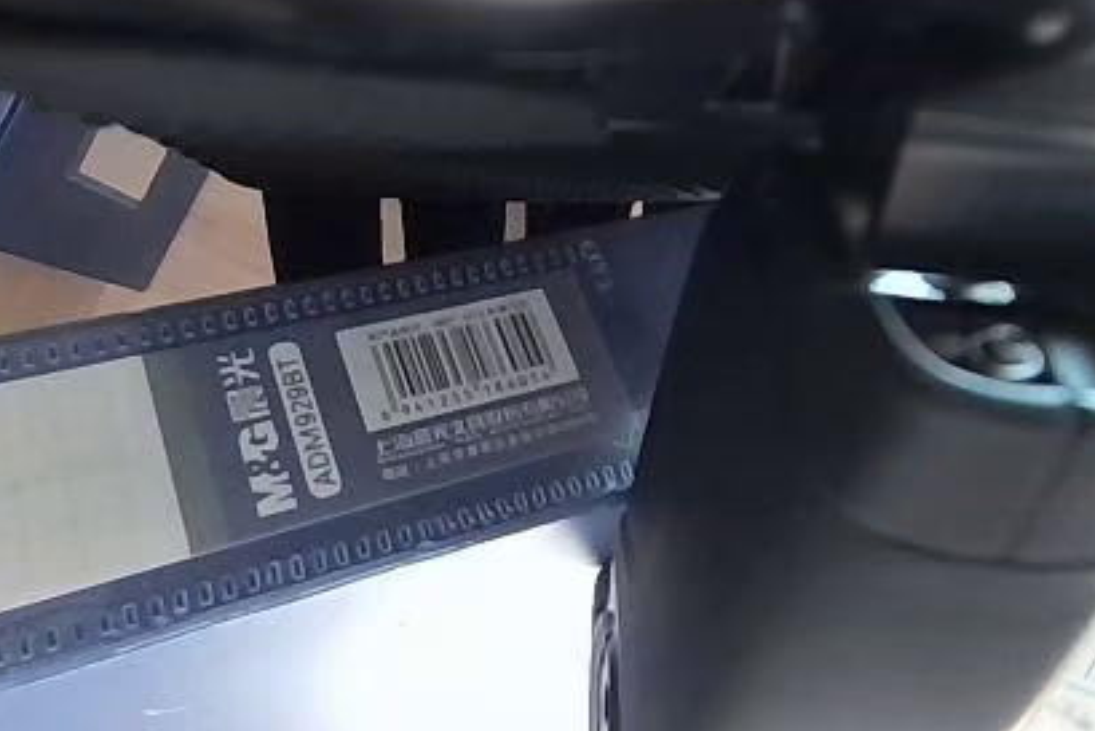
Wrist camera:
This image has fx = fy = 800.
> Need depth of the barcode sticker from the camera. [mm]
About 86 mm
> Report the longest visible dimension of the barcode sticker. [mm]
About 23 mm
